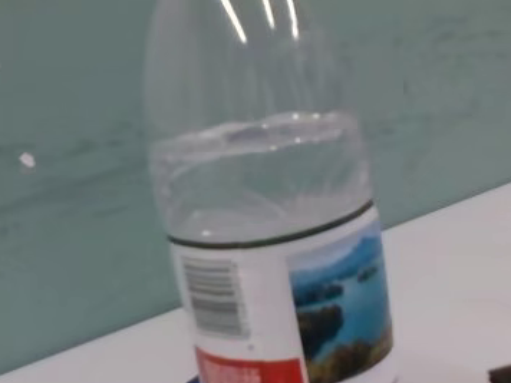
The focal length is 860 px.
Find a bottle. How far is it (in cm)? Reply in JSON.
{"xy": [260, 169], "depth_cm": 23.8}
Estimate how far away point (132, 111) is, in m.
0.548
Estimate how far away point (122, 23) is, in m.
0.533
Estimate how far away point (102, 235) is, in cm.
55.6
